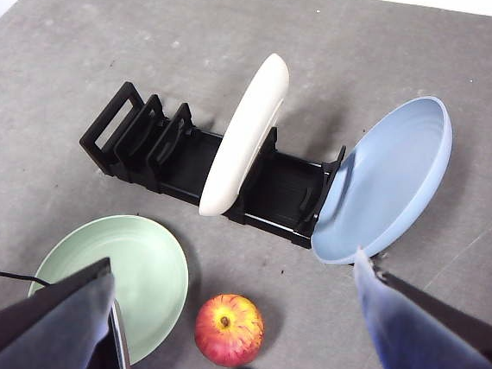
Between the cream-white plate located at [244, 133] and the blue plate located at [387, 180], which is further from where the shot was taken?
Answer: blue plate
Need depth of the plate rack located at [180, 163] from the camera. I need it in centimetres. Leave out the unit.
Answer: 57.0
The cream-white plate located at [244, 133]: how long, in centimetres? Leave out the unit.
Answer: 18.0
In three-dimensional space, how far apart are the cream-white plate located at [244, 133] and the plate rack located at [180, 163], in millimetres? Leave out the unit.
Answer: 232
